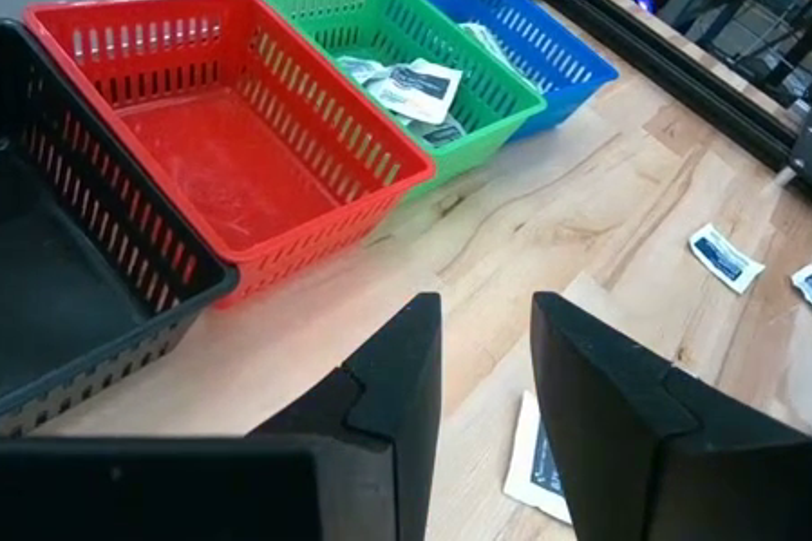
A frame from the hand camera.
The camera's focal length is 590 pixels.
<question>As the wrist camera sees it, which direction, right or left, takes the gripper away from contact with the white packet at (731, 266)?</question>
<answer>left</answer>
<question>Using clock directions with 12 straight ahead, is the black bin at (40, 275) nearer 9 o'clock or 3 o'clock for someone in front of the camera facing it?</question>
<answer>3 o'clock</answer>
